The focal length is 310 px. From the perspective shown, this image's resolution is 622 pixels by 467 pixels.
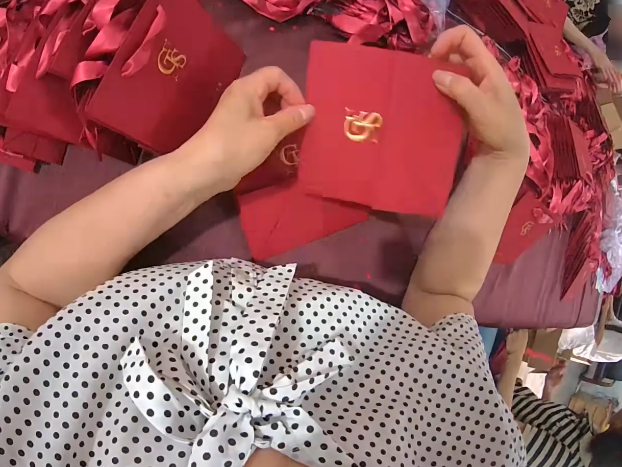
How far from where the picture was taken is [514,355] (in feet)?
2.332

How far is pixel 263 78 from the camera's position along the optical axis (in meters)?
0.219

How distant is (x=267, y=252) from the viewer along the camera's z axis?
312 millimetres

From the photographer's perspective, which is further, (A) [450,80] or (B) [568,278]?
(B) [568,278]

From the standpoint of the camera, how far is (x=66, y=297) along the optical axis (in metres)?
0.179

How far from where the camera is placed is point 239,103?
0.208 metres

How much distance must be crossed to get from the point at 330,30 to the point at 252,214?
24.5 centimetres

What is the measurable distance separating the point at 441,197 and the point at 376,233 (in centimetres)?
11.1

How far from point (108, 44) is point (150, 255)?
0.611 feet

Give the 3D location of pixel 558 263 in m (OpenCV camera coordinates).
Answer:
(0.629, 0.081, 0.606)

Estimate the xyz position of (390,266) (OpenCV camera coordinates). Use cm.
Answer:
(9.7, 4.0, 37.0)

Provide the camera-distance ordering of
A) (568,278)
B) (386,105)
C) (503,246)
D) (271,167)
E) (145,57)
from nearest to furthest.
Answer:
(145,57)
(386,105)
(271,167)
(503,246)
(568,278)

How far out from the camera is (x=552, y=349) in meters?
1.366

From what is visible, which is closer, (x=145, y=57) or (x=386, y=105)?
(x=145, y=57)

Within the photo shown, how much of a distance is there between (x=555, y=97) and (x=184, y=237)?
0.811 metres

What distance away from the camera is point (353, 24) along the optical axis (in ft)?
1.016

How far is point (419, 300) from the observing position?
34.2cm

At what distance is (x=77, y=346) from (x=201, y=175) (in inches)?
5.44

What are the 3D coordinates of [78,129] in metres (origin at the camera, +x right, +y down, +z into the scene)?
(-0.180, -0.081, 0.184)

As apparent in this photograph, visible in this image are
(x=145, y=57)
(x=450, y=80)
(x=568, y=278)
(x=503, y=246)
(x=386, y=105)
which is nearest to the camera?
(x=145, y=57)

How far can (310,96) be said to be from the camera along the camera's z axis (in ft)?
0.817

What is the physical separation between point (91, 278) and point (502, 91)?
0.352 meters
